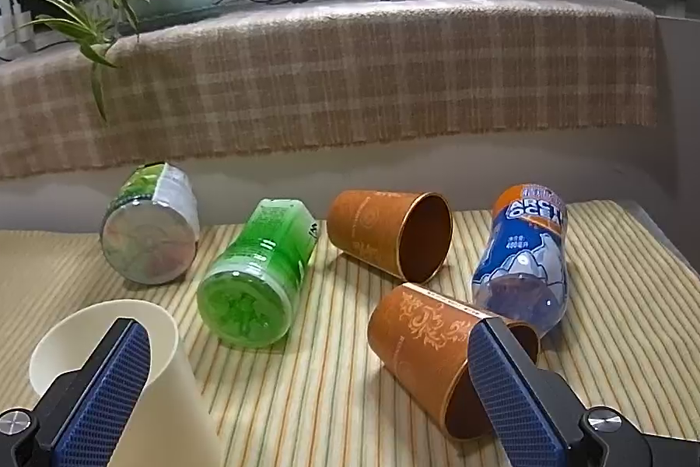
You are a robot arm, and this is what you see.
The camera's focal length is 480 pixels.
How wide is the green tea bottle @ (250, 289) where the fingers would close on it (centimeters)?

The green tea bottle @ (250, 289): about 5.8 cm.

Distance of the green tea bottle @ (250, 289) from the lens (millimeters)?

The camera is 299 mm from the green tea bottle @ (250, 289).

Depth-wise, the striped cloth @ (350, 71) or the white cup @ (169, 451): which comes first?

The white cup is closest.

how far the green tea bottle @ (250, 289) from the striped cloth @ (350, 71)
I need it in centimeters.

Roughly 24.7 cm in a straight line.

